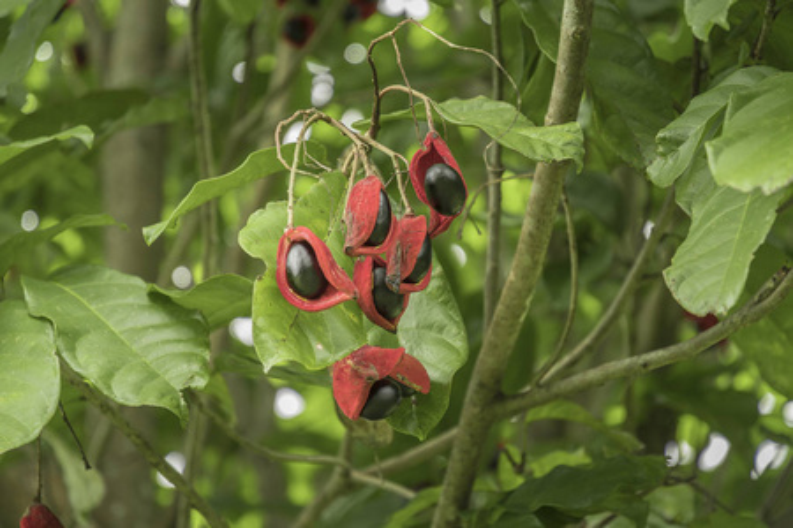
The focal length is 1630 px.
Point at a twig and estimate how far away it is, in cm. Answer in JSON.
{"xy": [571, 291], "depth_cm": 93.4}
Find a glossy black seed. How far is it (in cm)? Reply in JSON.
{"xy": [305, 271], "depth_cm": 66.0}
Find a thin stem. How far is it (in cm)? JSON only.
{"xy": [621, 293], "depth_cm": 90.3}
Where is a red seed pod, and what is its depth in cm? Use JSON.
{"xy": [420, 173], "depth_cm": 71.3}
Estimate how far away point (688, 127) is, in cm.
74.1
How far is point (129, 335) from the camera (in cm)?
78.1
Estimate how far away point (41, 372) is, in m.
0.737
